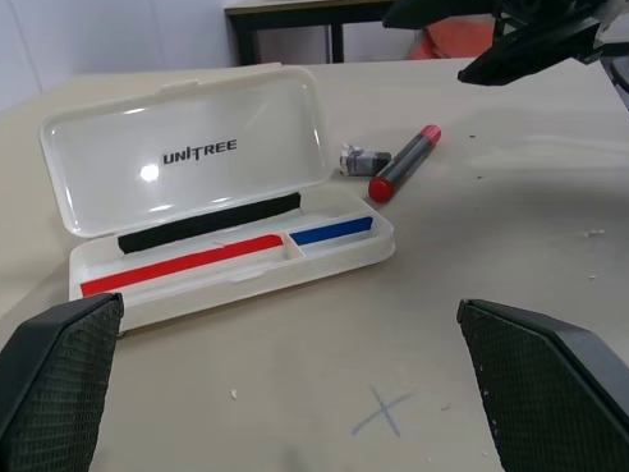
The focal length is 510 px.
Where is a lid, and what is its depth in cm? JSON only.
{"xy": [187, 150], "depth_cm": 32.3}
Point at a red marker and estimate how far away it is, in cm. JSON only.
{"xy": [391, 177], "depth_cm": 36.0}
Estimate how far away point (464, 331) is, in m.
0.104
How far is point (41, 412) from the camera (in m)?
0.066
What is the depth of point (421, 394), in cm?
21.4
